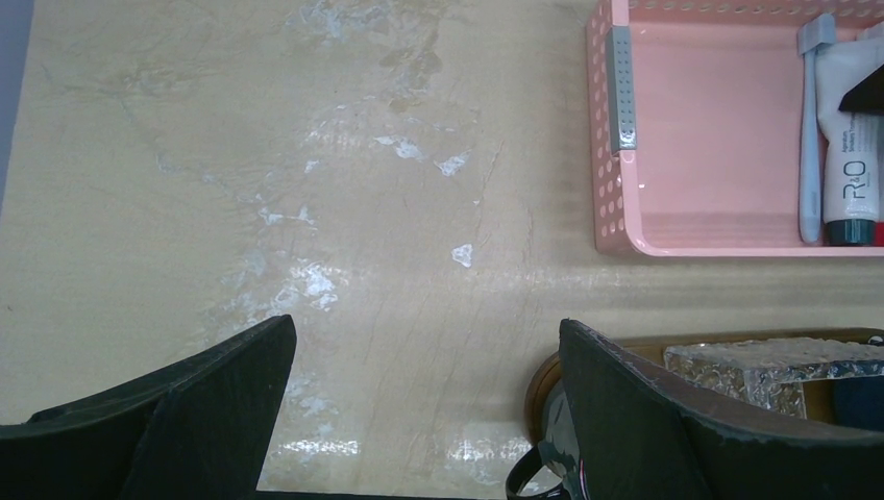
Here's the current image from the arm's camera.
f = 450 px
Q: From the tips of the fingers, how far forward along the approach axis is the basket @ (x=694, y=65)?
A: About 28.0 cm
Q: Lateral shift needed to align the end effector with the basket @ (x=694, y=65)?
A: Right: 21.1 cm
